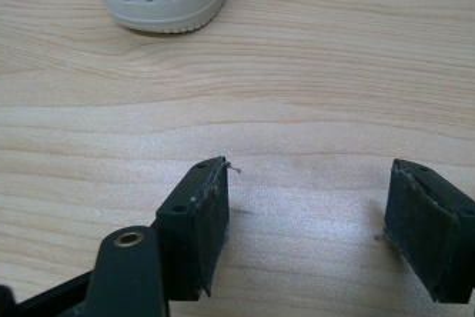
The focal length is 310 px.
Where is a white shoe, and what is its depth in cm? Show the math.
Position in the image: (154, 16)
Edges: (113, 16), (213, 16)
Size in the image = 213 - 113 = 100 px
True size ≈ 4.8 cm
Distance = focal length · true size / size in the image = 310 · 4.8 / 100 = 14.9 cm
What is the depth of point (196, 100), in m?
0.13
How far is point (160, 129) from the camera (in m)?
0.13
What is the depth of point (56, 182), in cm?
11.5
